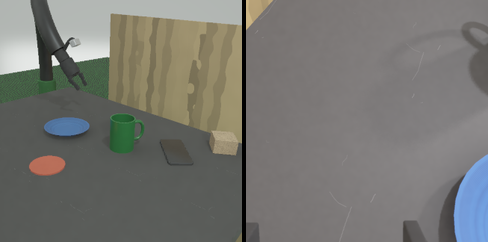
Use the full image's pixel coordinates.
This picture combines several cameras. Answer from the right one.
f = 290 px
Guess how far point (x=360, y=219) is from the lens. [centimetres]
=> roughly 24.6 centimetres
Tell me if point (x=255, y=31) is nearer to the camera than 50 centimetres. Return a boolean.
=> true
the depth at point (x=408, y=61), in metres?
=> roughly 0.332 metres
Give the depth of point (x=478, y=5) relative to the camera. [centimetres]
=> roughly 38.6 centimetres
